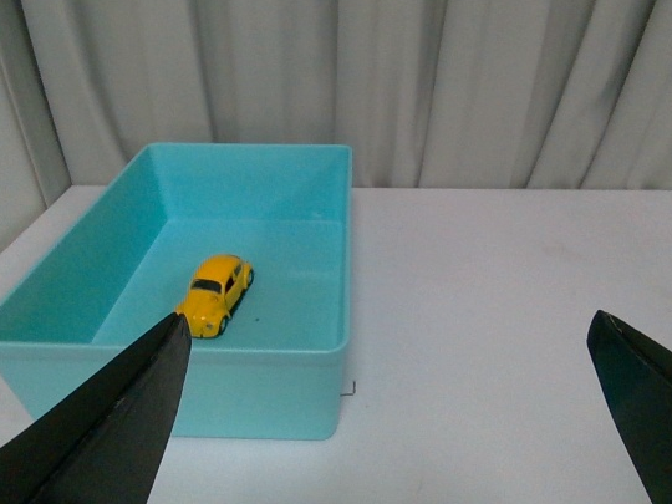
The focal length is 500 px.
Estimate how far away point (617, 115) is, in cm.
57.4
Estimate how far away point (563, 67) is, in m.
0.557
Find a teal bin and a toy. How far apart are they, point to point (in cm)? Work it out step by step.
Teal bin: at (189, 202), depth ≈ 60.2 cm
Toy: at (222, 279), depth ≈ 43.1 cm
Difference across the image ≈ 10.6 cm
Depth difference = 60.2 - 43.1 = 17.1 cm
Total distance = √(difference across the image² + depth difference²) = √(10.6² + 17.1²) = 20.1 cm
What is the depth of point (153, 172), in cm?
57.5
